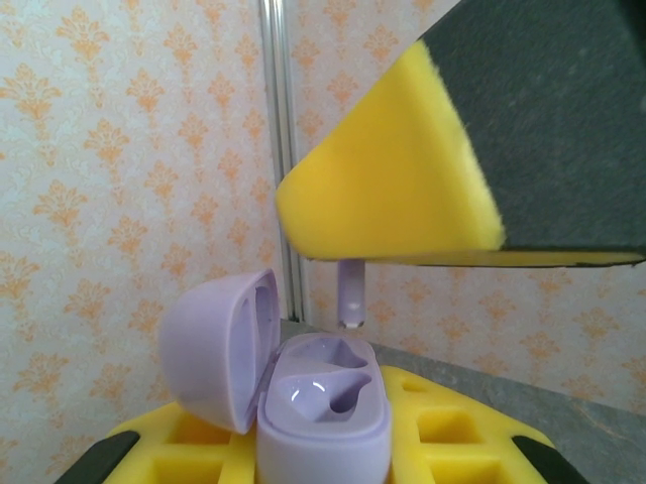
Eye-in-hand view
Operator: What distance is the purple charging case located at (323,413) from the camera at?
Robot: 0.068 metres
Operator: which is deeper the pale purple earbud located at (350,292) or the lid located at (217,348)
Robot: the pale purple earbud
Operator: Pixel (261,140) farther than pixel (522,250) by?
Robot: 0.689 metres
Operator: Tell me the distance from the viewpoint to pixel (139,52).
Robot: 0.514 metres
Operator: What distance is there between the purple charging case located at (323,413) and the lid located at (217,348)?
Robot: 0.026 metres
